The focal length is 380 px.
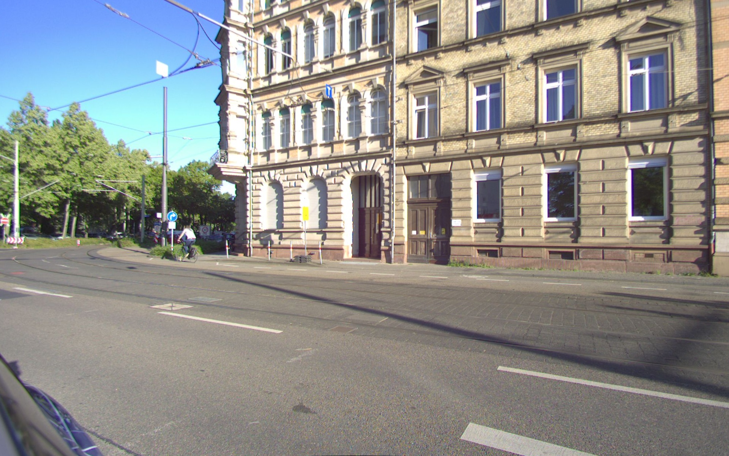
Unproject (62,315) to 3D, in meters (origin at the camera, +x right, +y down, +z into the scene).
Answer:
(-5.35, 1.56, 6.83)

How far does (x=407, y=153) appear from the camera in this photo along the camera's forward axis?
55.7ft

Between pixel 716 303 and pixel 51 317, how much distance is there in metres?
13.1

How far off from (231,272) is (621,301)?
12.7 metres

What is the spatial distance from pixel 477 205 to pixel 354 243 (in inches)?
256

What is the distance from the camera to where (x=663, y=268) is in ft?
40.8

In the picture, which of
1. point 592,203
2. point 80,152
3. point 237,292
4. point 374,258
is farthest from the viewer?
point 80,152

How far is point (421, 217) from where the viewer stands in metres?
16.9

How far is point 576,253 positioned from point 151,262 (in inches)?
808

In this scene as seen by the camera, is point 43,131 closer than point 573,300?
No

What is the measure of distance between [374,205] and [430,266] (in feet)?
14.7

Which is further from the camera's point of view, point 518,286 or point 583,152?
point 583,152

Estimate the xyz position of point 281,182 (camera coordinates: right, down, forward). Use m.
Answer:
(-4.20, -2.33, 20.44)

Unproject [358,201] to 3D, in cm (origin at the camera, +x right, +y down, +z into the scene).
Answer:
(0, -129, 1972)

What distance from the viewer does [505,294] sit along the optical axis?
9.28 m

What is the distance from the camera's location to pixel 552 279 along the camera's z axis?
12334 millimetres

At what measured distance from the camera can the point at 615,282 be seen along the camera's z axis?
11.5 m

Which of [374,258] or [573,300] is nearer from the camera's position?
[573,300]

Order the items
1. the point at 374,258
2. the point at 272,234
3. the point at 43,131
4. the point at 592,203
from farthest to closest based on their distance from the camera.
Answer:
the point at 43,131 > the point at 272,234 > the point at 374,258 > the point at 592,203

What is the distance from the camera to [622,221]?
13.0 m

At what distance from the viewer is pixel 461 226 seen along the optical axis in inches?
619

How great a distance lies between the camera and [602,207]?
13.3 meters

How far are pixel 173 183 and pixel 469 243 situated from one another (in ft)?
188
